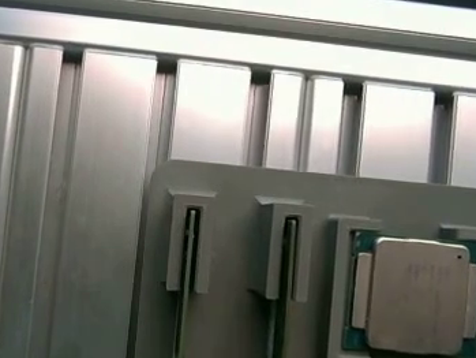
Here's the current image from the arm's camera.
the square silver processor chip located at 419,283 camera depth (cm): 20.3
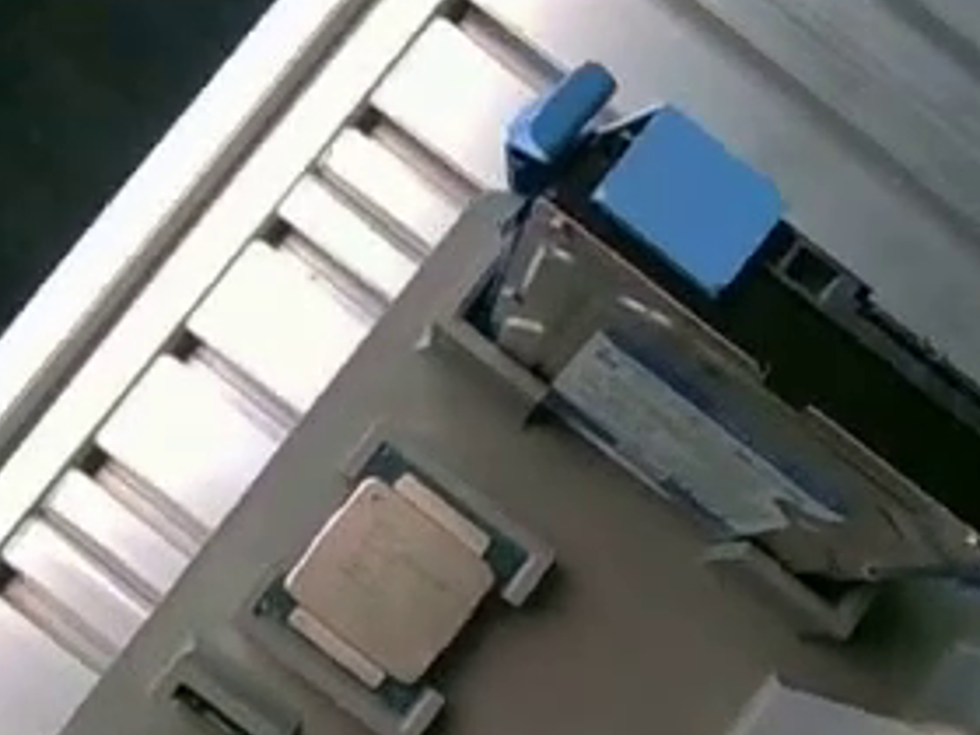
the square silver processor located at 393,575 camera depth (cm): 35.2
